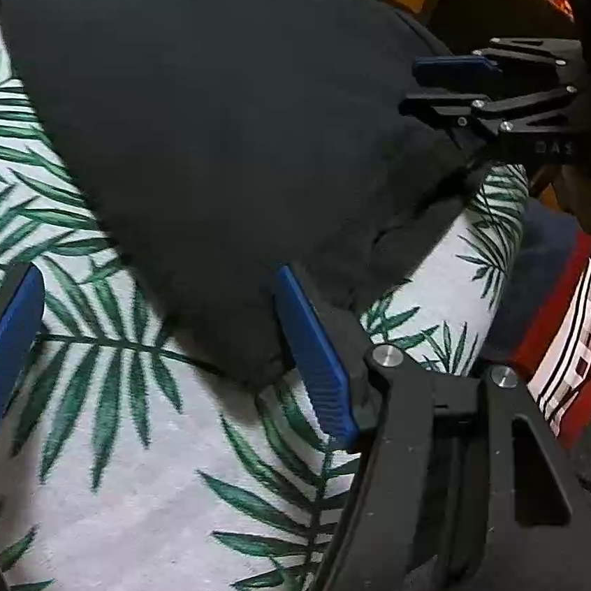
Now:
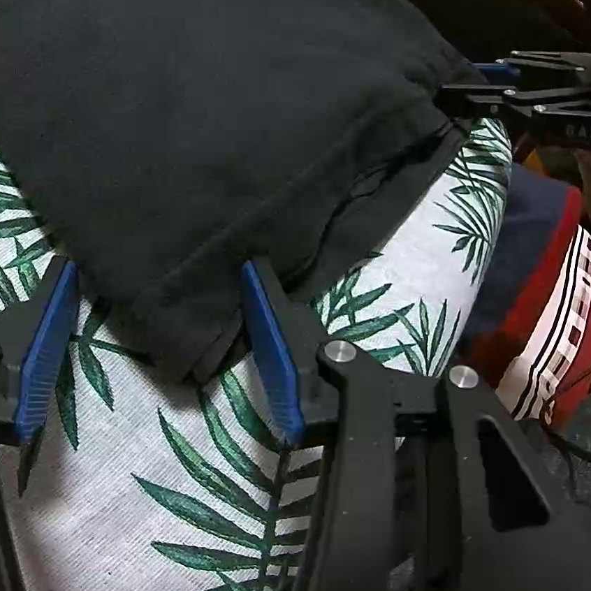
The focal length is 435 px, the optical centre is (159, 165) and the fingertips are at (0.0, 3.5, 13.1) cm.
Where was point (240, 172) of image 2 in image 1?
[295, 203]
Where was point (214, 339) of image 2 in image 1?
[271, 351]
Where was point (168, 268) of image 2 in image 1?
[232, 288]
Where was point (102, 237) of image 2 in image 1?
[173, 258]
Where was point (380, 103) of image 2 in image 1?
[413, 140]
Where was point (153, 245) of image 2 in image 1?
[219, 266]
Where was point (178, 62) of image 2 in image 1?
[233, 98]
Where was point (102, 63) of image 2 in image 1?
[163, 96]
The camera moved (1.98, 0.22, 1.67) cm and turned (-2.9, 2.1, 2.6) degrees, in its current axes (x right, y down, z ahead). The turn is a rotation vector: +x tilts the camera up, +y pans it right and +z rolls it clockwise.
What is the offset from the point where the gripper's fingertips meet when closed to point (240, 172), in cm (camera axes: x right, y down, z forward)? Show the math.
In image 1: (295, 203)
Lens distortion: too large to triangulate
Depth: about 13.4 cm
Right of the camera = (x - centre x) * depth / focal length = (240 - 159) * 13.4 / 435 = 2.5 cm
Down from the camera = (y - centre y) * depth / focal length = (172 - 165) * 13.4 / 435 = 0.2 cm
Offset = (right, down, depth) - fingertips = (2.5, 0.2, 13.4) - (0.0, 3.5, 13.1) = (2.5, -3.3, 0.3) cm
Between the fingers? no
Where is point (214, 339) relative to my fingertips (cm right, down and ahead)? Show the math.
In image 1: (271, 351)
Lens distortion: too large to triangulate
Depth: about 11.3 cm
Right of the camera: about 1.5 cm
Down from the camera: about 4.8 cm
Offset = (right, down, depth) - fingertips = (1.5, 4.8, 11.3) - (0.0, 3.5, 13.1) = (1.5, 1.3, -1.8) cm
Between the fingers? yes
